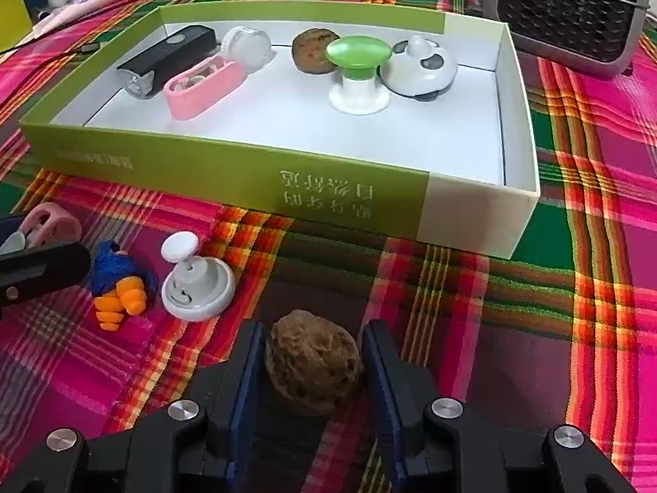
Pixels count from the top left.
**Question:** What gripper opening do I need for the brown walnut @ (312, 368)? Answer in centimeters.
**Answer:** 3.1 cm

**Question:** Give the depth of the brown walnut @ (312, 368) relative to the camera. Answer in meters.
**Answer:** 0.106 m

